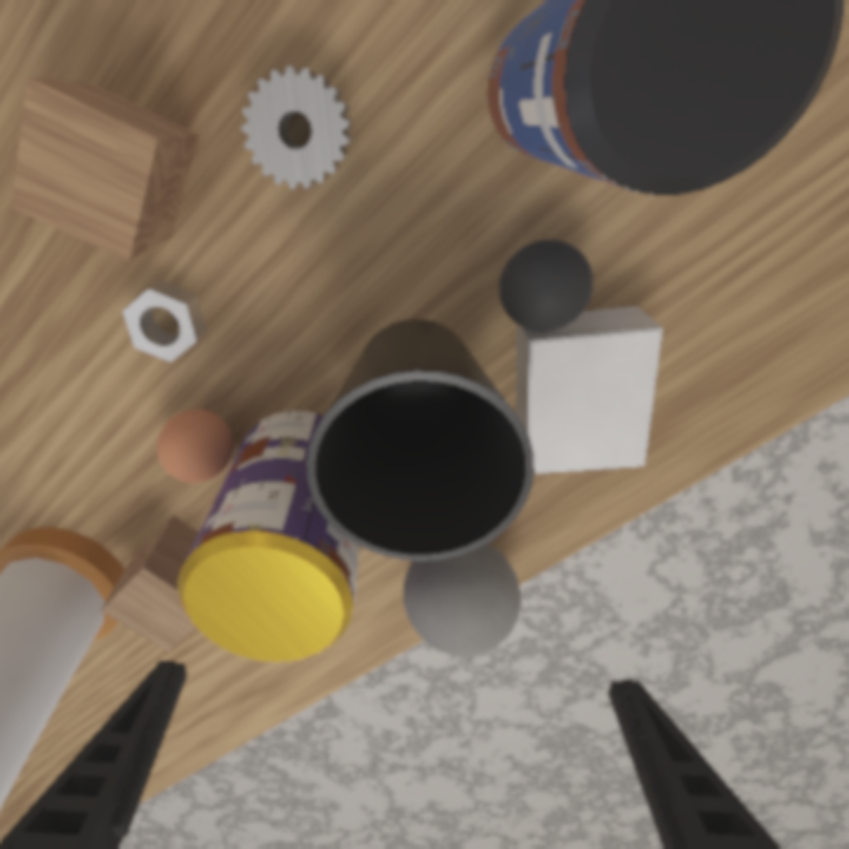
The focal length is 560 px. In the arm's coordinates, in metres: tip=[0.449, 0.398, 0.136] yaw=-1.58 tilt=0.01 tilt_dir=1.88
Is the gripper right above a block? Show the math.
Block: at (588, 390)
Spot straight below the gripper: (398, 356)
Offset right in the image ~ 0.087 m
Offset up in the image ~ -0.005 m
Image right, in the arm's axes = (cos(yaw), sin(yaw)) = (cos(-1.58), sin(-1.58)) = (-0.009, -1.000)
Image up, in the arm's axes = (-sin(yaw), cos(yaw)) = (1.000, -0.009)
Move = offset right * image right + offset up * image up = 0.087 * (-0.009, -1.000) + (-0.005) * (1.000, -0.009) = (-0.006, -0.087) m
Goal = tip + move = (0.449, 0.398) + (-0.006, -0.087) = (0.443, 0.311) m
Distance to move = sqrt((-0.006)**2 + (-0.087)**2) = 0.087 m
Lined up (within 0.02 m)? 0.087 >= 0.02, so no
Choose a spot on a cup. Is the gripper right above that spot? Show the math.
Cup: at (420, 449)
Spot straight below the gripper: (398, 356)
Offset right in the image ~ 0.012 m
Offset up in the image ~ -0.041 m
Image right, in the arm's axes = (cos(yaw), sin(yaw)) = (cos(-1.58), sin(-1.58)) = (-0.009, -1.000)
Image up, in the arm's axes = (-sin(yaw), cos(yaw)) = (1.000, -0.009)
Move = offset right * image right + offset up * image up = 0.012 * (-0.009, -1.000) + (-0.041) * (1.000, -0.009) = (-0.041, -0.012) m
Goal = tip + move = (0.449, 0.398) + (-0.041, -0.012) = (0.408, 0.386) m
Distance to move = sqrt((-0.041)**2 + (-0.012)**2) = 0.043 m
Lined up (within 0.02 m)? 0.043 >= 0.02, so no
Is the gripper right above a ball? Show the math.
Ball: at (545, 286)
Spot straight below the gripper: (398, 356)
Offset right in the image ~ 0.061 m
Offset up in the image ~ 0.045 m
Image right, in the arm's axes = (cos(yaw), sin(yaw)) = (cos(-1.58), sin(-1.58)) = (-0.009, -1.000)
Image up, in the arm's axes = (-sin(yaw), cos(yaw)) = (1.000, -0.009)
Move = offset right * image right + offset up * image up = 0.061 * (-0.009, -1.000) + 0.045 * (1.000, -0.009) = (0.044, -0.061) m
Goal = tip + move = (0.449, 0.398) + (0.044, -0.061) = (0.493, 0.337) m
Distance to move = sqrt(0.044**2 + (-0.061)**2) = 0.075 m
Lined up (within 0.02 m)? 0.075 >= 0.02, so no
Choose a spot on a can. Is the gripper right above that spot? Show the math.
Can: at (270, 553)
Spot straight below the gripper: (398, 356)
Offset right in the image ~ -0.048 m
Offset up in the image ~ -0.038 m
Image right, in the arm's axes = (cos(yaw), sin(yaw)) = (cos(-1.58), sin(-1.58)) = (-0.009, -1.000)
Image up, in the arm's axes = (-sin(yaw), cos(yaw)) = (1.000, -0.009)
Move = offset right * image right + offset up * image up = -0.048 * (-0.009, -1.000) + (-0.038) * (1.000, -0.009) = (-0.038, 0.048) m
Goal = tip + move = (0.449, 0.398) + (-0.038, 0.048) = (0.411, 0.446) m
Distance to move = sqrt((-0.038)**2 + 0.048**2) = 0.061 m
Lined up (within 0.02 m)? 0.061 >= 0.02, so no
